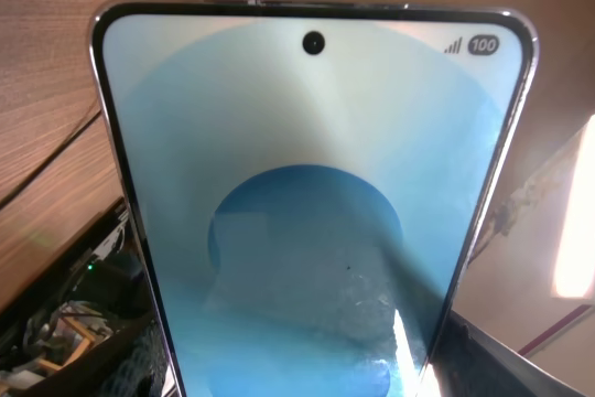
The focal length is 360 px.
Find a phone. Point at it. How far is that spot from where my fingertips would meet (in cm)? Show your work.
Where the fingertips would meet: at (297, 326), depth ~ 9.5 cm
Phone: at (312, 120), depth ~ 6.6 cm
Forward = object depth - fingertip depth = 6.6 - 9.5 = -2.9 cm
Right of the fingertips ~ 0.3 cm
Down from the fingertips ~ -4.8 cm
Straight-line distance = sqrt(forward**2 + right**2 + down**2) = sqrt((-2.9)**2 + 0.3**2 + (-4.8)**2) = 5.6 cm
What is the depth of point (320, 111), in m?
0.066
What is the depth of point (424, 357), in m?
0.092
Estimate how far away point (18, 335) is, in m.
0.401
